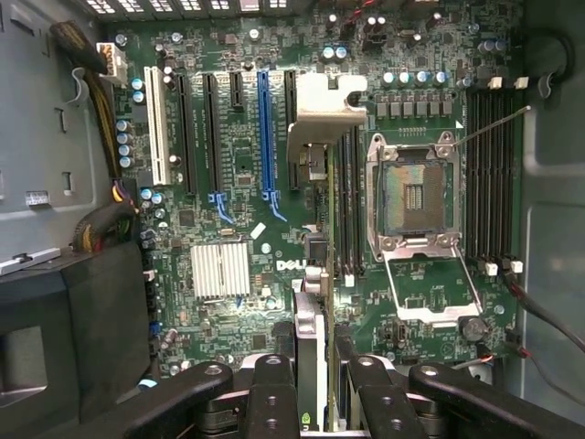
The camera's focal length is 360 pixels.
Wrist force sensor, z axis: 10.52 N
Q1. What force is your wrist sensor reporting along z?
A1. My wrist sensor reads 10.52 N along the z axis.

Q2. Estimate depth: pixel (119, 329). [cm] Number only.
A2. 22.5

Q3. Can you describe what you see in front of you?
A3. I'm looking into an open computer case with a large green circuit board full of slots, chips and capacitors. There is a metal-framed processor socket on the right and a pale finned heatsink on the left. My dark gripper reaches in from the bottom, near an upright part with a metal bracket.

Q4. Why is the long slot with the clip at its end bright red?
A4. It isn't red; it's blue.

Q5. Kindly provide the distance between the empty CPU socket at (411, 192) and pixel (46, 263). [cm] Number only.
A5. 25.2

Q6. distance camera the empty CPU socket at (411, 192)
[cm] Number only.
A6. 29.0

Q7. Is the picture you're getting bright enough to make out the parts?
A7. Yes, it's well lit.

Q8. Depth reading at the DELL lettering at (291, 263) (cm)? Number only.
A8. 29.4

